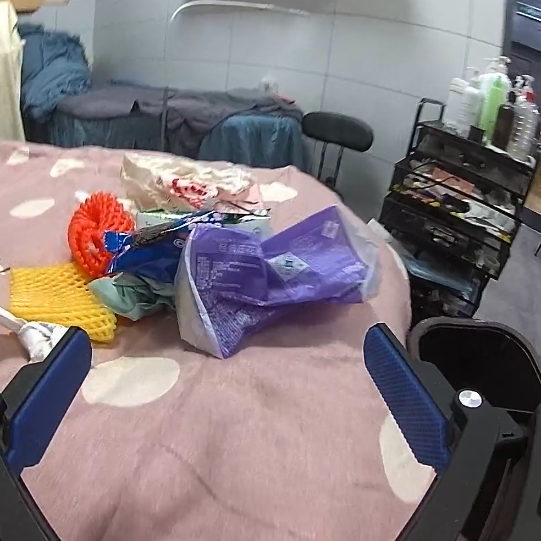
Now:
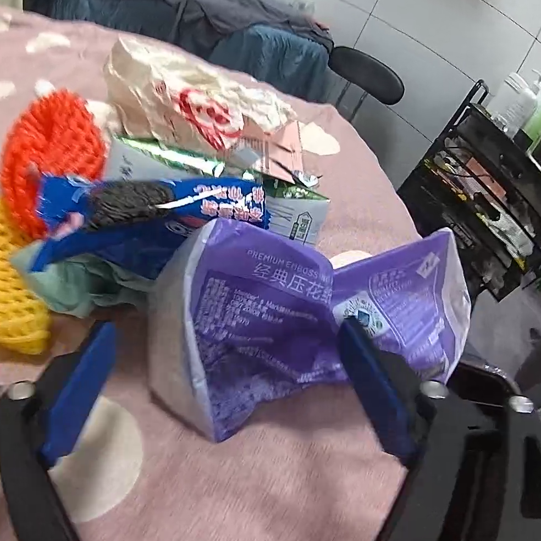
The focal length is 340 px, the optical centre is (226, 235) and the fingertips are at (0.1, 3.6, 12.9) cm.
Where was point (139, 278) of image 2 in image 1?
[166, 285]
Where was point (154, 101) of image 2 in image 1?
[157, 190]
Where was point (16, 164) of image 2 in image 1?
[80, 237]
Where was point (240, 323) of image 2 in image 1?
[218, 276]
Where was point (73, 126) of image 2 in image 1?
[112, 211]
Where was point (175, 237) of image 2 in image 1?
[180, 248]
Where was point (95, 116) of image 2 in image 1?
[123, 205]
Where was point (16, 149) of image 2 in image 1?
[78, 229]
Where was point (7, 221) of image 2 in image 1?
[79, 272]
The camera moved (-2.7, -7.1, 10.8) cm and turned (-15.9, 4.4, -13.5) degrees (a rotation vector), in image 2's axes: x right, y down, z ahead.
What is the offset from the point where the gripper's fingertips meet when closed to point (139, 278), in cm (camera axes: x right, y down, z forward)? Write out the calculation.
Same point in image 1: (166, 285)
Lens distortion: small
With the camera's turn undone = (166, 285) rotated by (15.9, -4.4, 13.5) degrees = (139, 172)
Parallax in y = 172 − 278 = -106 px
Pixels from centre = 172 − 235 = -63 px
Depth = (focal length × move down − pixels from centre × move ahead) / parallax = (340 × (-7.1) − (-63) × 10.8) / (-106) = (-2414 − (-680.4)) / (-106) = -1733.6 / (-106) = 16.4 cm
Right of the camera = (x − centre x) × depth / focal length = (139 − 226) × 16.4 / 340 = -4.2 cm
Down from the camera = (y − centre y) × depth / focal length = (278 − 235) × 16.4 / 340 = 2.1 cm
Offset = (right, down, depth) − fingertips = (-4.2, 2.1, 16.4) − (0.1, 3.6, 12.9) = (-4.3, -1.5, 3.5) cm
Between the fingers? no
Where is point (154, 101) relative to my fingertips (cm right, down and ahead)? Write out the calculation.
Same point in image 1: (157, 190)
Lens distortion: too large to triangulate
Estimated depth ≈ 21.3 cm
Right of the camera ≈ -4.9 cm
Down from the camera ≈ -9.0 cm
Offset = (right, down, depth) − fingertips = (-4.9, -9.0, 21.3) − (0.1, 3.6, 12.9) = (-5.0, -12.6, 8.4) cm
Between the fingers? no
